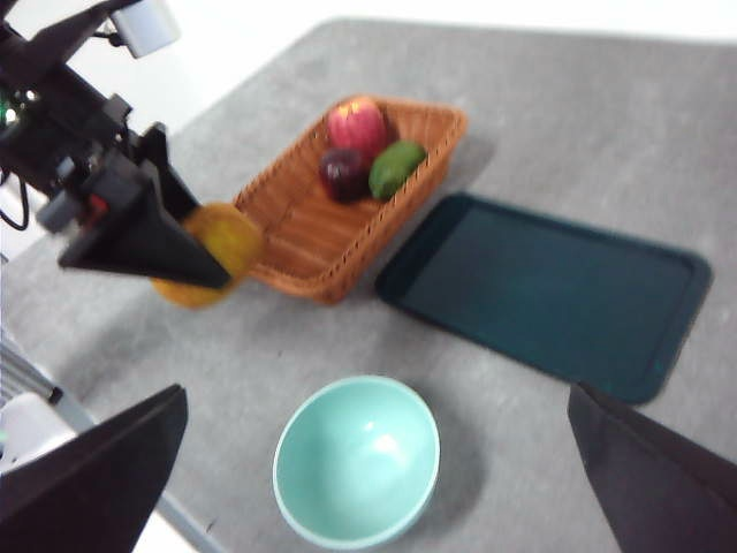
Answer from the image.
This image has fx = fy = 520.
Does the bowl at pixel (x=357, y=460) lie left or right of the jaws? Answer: Left.
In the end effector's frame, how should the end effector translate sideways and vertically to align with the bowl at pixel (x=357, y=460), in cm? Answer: Left by 1.7 cm, down by 21.2 cm.
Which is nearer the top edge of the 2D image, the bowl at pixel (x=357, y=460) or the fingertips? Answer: The fingertips.
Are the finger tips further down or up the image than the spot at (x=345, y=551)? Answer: Up.
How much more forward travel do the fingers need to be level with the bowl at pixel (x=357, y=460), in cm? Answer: 22.5 cm.
